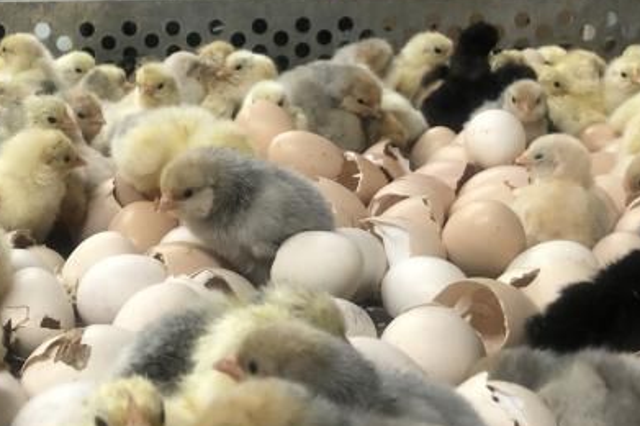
**How wide should I open the fingers to get around the brown speckled egg at <483, 238> (cm)? Answer in JSON.**
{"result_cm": 4.0}

**Please tell me the depth of the brown speckled egg at <483, 238> as seen from the camera. (Unit: cm) Answer in JSON.**
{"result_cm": 71.0}

